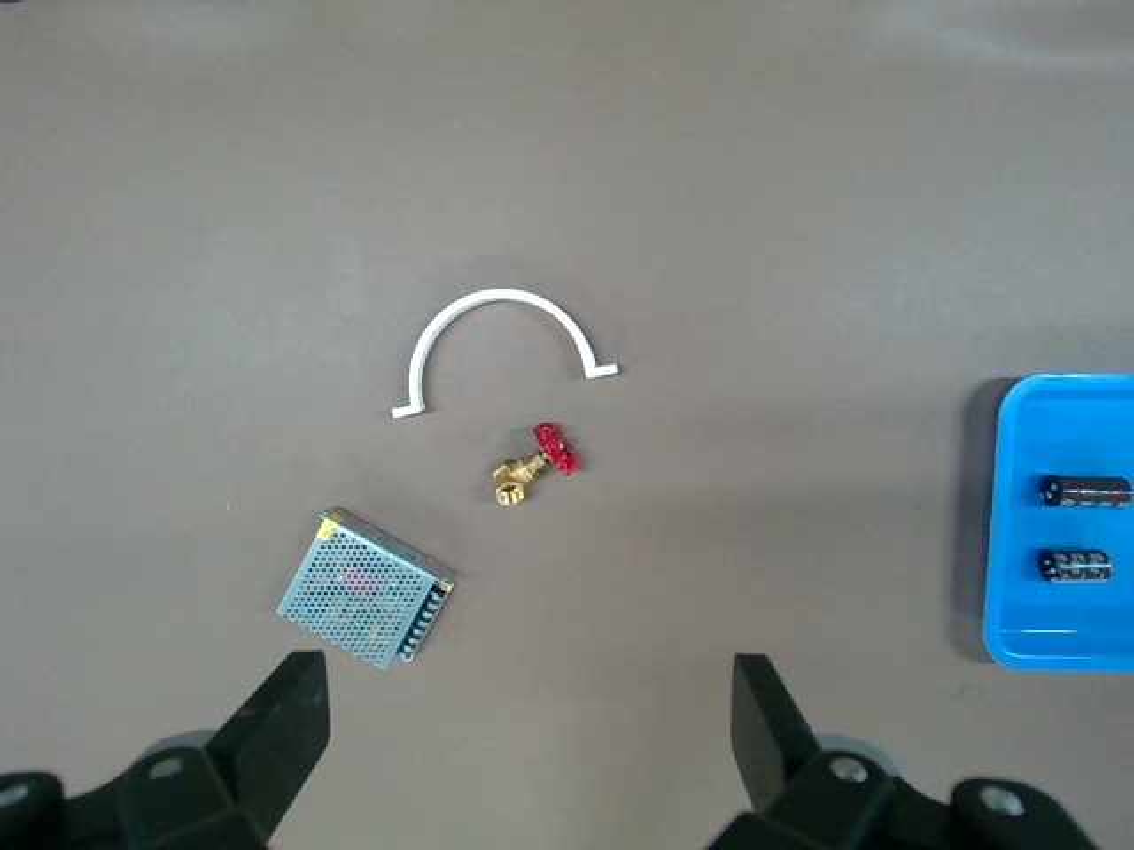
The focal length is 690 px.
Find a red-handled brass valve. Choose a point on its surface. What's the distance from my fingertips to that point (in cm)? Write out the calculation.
Where the fingertips would meet: at (529, 691), depth ≈ 16.4 cm
Red-handled brass valve: at (514, 477), depth ≈ 59.7 cm
Ahead = object depth − fingertip depth = 59.7 − 16.4 = 43.3 cm
Right of the fingertips ≈ -4.0 cm
Down from the fingertips ≈ -2.3 cm
Straight-line distance = √(ahead² + right² + down²) = √(43.3² + (-4.0)² + (-2.3)²) = 43.5 cm
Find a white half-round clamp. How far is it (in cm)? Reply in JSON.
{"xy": [486, 296], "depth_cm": 59.8}
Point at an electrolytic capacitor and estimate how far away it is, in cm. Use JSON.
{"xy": [1060, 491], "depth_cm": 59.5}
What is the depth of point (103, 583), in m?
0.64
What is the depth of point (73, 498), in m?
0.63
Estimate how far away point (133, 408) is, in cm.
62.2
